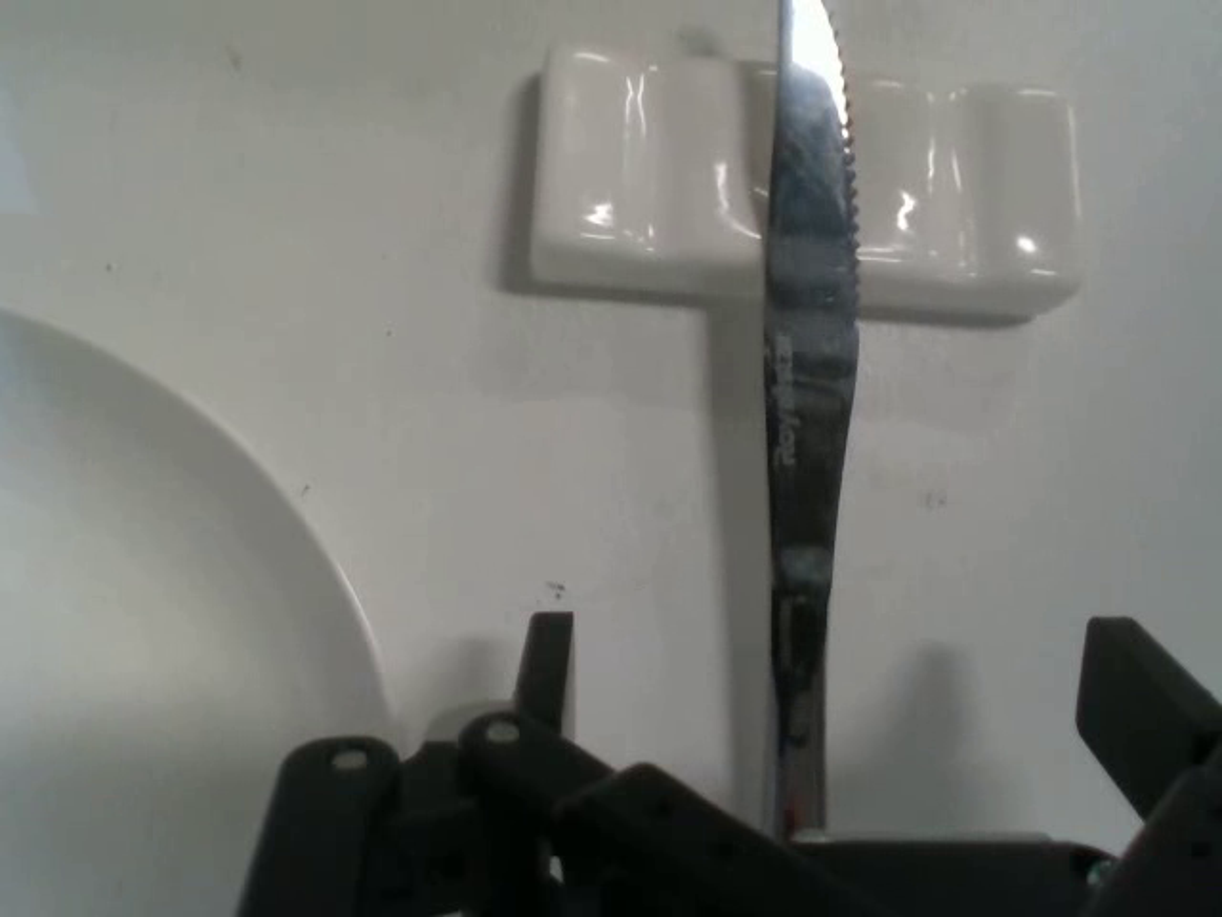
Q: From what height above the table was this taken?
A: 21 cm
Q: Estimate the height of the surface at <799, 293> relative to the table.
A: 2 cm
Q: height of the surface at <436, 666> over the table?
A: 0 cm
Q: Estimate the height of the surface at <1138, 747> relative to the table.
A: 7 cm
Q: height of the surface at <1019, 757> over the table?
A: 0 cm
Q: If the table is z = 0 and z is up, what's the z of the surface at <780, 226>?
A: 2 cm
